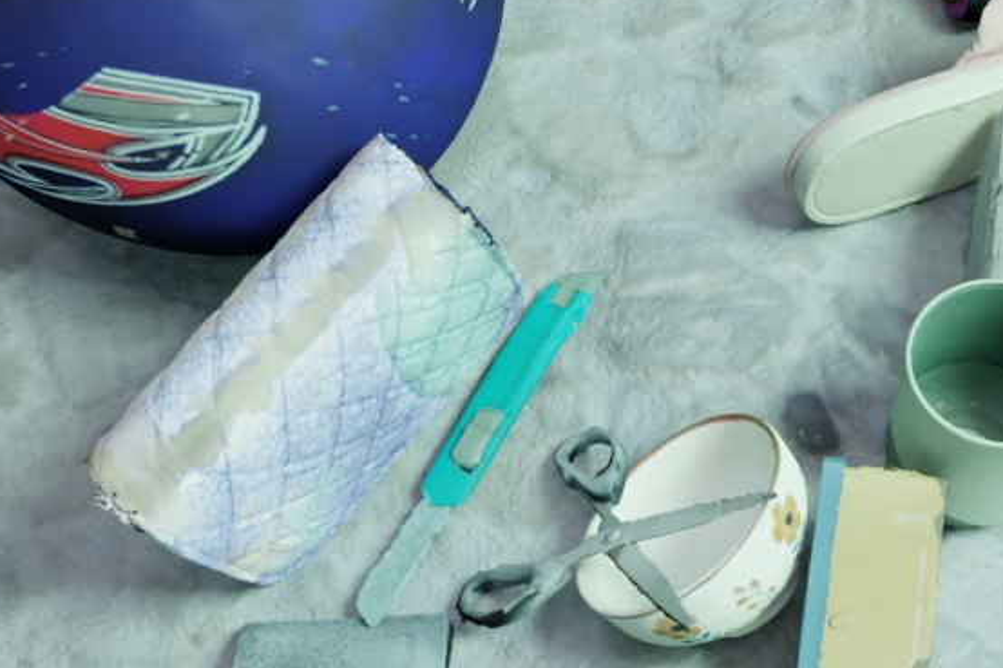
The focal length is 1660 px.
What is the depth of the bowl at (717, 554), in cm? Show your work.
Endpoints: (576, 569), (798, 567)
Actual span ~ 10.0 cm
Apparent span = sqrt((798 - 576)**2 + (569 - 567)**2) = 222 px
Distance = focal length * actual span / apparent span = 1660 * 10.0 / 222 = 74.8 cm
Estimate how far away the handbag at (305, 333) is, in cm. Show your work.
Endpoints: (465, 208), (163, 547)
Actual span ~ 20.0 cm
Apparent span = sqrt((465 - 163)**2 + (547 - 208)**2) = 454 px
Distance = focal length * actual span / apparent span = 1660 * 20.0 / 454 = 73.1 cm
